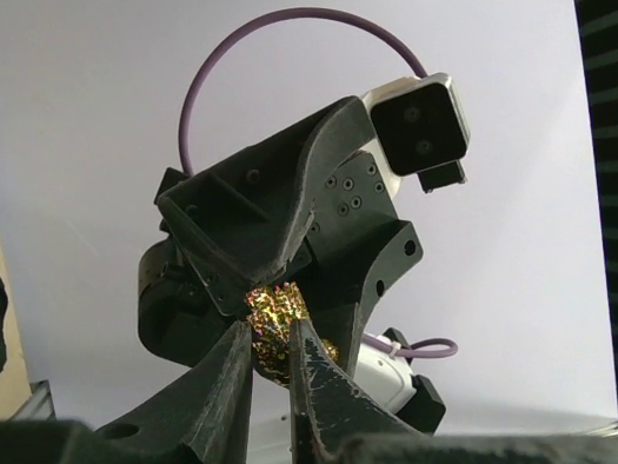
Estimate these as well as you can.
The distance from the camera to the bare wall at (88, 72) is 692 millimeters.
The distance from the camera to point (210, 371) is 97 millimeters.
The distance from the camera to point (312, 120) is 220 millimeters.
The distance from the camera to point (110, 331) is 713 millimeters.
